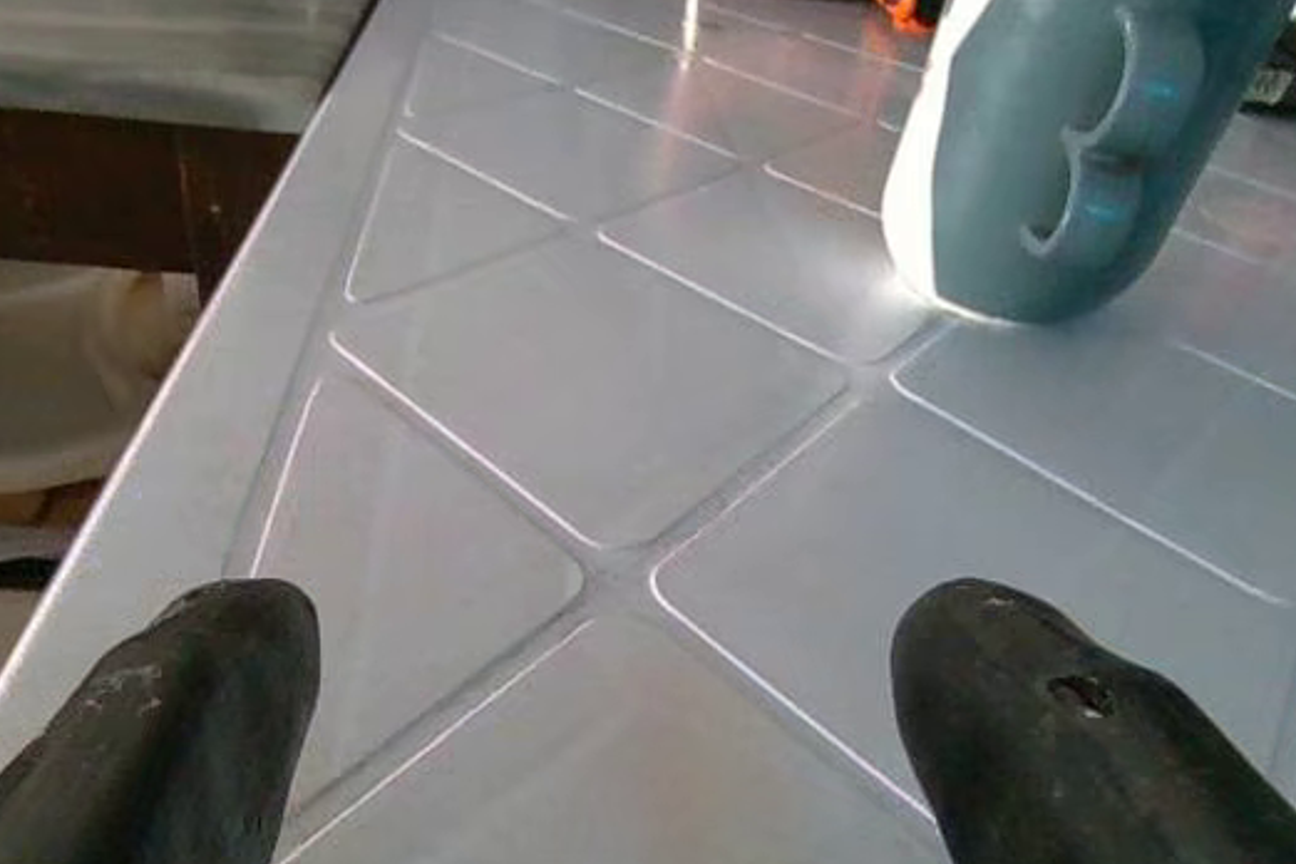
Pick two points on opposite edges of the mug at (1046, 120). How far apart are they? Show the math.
True span ≈ 7.1 cm
Endpoints: (925, 79), (1200, 173)
Span in the image = √((1200 − 925)² + (173 − 79)²) = 291 px
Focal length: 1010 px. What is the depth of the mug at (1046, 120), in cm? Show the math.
Distance from the camera = focal length × true span / span in the image = 1010 × 7.1 / 291 = 24.6 cm
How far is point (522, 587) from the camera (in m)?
0.17
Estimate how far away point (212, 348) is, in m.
0.23
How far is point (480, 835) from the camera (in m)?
0.13
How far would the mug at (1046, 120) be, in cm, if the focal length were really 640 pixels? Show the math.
Distance from the camera = focal length × true span / span in the image = 640 × 7.1 / 291 = 15.6 cm
